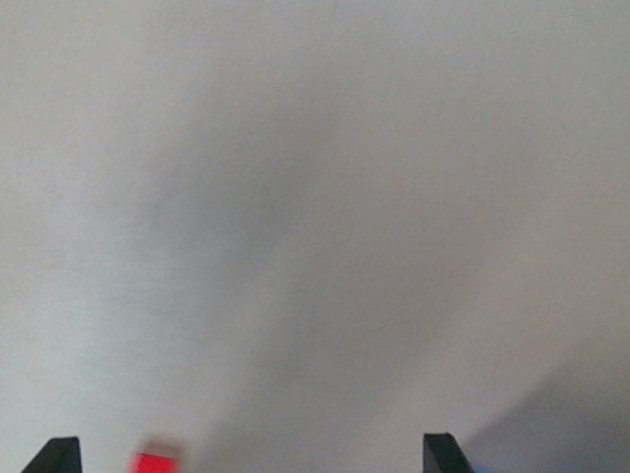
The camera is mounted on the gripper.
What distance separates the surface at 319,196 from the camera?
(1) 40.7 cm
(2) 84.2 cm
1

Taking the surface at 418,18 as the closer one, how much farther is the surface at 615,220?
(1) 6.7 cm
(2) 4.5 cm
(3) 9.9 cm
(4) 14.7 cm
1

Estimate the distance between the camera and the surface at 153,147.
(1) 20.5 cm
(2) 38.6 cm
2

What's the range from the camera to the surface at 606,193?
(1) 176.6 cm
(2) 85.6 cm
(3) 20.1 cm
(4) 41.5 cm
4

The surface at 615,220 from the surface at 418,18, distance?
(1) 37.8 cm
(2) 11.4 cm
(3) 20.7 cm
3

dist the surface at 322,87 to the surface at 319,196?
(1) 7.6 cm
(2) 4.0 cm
1

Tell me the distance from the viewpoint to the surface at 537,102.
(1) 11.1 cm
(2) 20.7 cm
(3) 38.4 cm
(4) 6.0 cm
3

